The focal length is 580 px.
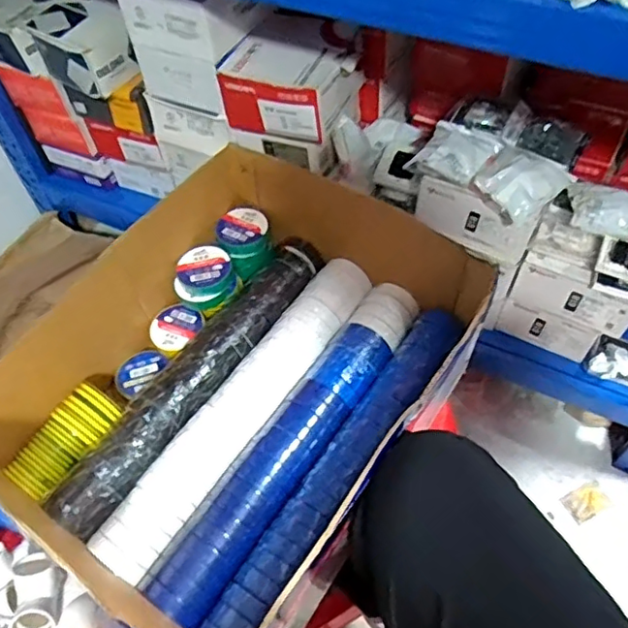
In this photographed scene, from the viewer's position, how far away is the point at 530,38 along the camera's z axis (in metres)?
0.609

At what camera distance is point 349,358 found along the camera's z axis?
2.107 ft

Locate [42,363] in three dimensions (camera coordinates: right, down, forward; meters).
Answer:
(-0.272, 0.050, 0.584)

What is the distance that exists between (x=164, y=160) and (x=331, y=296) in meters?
0.615

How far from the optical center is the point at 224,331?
0.672 m

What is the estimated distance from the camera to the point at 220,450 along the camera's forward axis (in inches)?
23.64

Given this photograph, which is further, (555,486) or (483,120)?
(555,486)

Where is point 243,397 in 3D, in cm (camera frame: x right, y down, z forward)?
(-7.5, 9.0, 62.6)

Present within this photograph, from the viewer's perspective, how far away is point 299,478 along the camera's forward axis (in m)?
0.586

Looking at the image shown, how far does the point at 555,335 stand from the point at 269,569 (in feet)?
2.195

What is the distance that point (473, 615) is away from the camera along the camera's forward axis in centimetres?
36.2

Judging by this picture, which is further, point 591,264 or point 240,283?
point 591,264

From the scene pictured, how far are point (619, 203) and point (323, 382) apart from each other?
1.794 feet

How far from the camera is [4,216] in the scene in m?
1.305

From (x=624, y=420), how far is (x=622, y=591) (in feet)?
0.947

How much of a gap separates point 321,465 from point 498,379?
63.6 cm

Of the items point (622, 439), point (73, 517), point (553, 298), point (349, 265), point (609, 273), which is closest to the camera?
point (73, 517)

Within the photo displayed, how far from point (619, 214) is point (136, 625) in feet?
2.655

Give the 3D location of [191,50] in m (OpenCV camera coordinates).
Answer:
(-0.185, -0.396, 0.879)

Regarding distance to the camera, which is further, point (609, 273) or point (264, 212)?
point (609, 273)

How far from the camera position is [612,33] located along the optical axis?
0.565m

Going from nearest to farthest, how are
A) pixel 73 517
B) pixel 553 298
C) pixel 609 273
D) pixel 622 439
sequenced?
pixel 73 517
pixel 609 273
pixel 553 298
pixel 622 439

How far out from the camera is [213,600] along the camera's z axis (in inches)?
20.68
